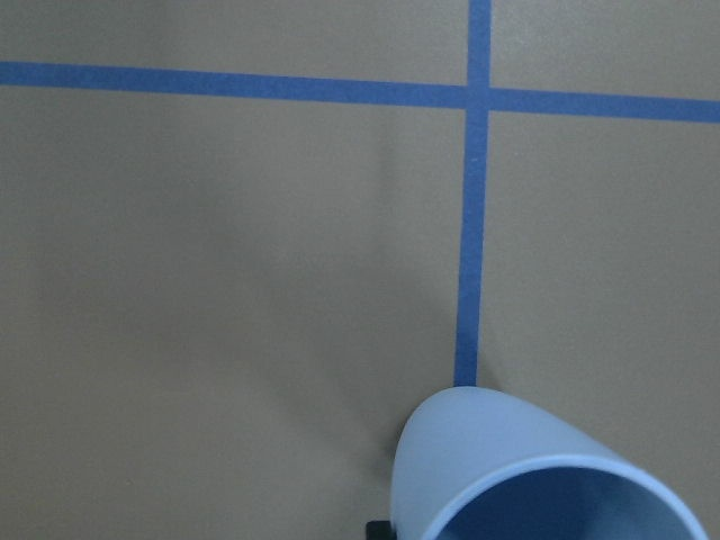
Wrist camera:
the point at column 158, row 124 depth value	22.0 centimetres
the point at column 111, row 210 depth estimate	22.0 centimetres
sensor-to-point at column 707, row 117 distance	23.0 centimetres
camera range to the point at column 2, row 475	21.9 centimetres
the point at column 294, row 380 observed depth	22.4 centimetres
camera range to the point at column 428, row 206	22.5 centimetres
